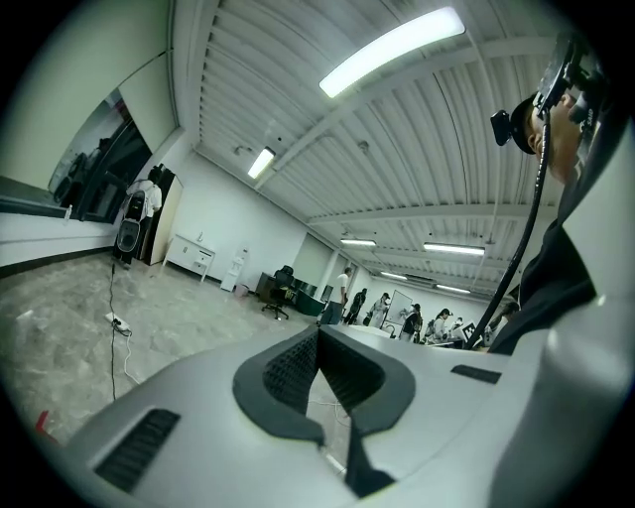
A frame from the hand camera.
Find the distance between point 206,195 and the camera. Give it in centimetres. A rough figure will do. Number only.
324
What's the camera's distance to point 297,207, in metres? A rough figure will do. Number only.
4.58
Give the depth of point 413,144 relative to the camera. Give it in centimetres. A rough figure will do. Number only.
139
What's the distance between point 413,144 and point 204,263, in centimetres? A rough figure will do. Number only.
424
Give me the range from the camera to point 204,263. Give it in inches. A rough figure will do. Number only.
112
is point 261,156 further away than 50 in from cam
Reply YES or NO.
YES
